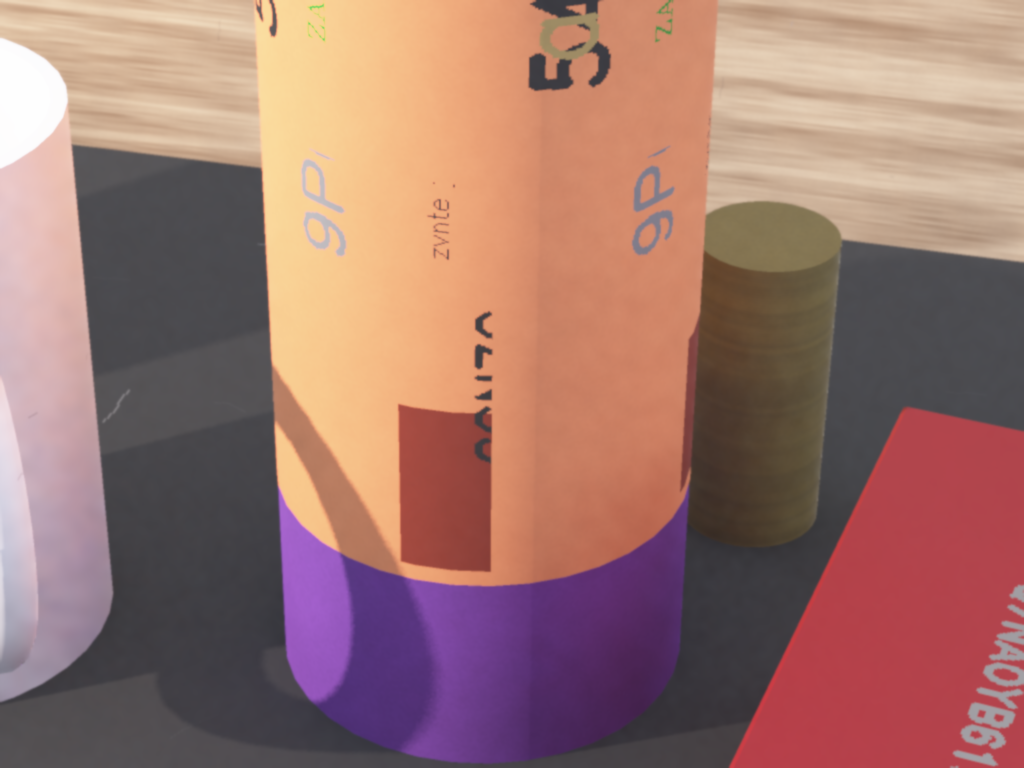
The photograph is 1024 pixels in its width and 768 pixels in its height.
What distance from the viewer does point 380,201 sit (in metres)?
0.40

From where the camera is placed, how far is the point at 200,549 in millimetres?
507

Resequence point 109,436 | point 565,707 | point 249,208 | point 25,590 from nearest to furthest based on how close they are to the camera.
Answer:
point 25,590 < point 565,707 < point 109,436 < point 249,208

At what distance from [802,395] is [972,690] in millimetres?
130

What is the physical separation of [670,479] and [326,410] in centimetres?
6.3

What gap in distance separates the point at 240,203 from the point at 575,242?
0.25m

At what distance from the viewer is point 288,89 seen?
0.40 m

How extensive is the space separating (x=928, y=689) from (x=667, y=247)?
87mm

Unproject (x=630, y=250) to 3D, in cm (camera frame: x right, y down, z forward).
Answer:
(1.9, -2.2, 40.6)

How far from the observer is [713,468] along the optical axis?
0.50m

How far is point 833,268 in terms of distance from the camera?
0.48 meters

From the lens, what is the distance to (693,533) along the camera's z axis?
1.685 feet

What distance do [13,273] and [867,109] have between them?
49.4cm

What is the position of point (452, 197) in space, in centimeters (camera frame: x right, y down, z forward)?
(-0.9, -2.9, 39.1)

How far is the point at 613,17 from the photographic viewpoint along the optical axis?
1.249ft

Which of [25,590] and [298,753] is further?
[298,753]

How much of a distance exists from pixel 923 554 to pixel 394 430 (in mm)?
89

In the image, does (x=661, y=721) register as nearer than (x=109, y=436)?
Yes

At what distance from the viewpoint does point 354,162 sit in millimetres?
394

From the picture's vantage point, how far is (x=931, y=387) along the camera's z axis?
56.2cm

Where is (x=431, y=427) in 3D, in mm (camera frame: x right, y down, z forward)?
(-13, 7, 415)

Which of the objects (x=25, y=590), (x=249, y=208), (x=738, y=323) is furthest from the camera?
(x=249, y=208)

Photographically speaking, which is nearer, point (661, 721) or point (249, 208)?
point (661, 721)
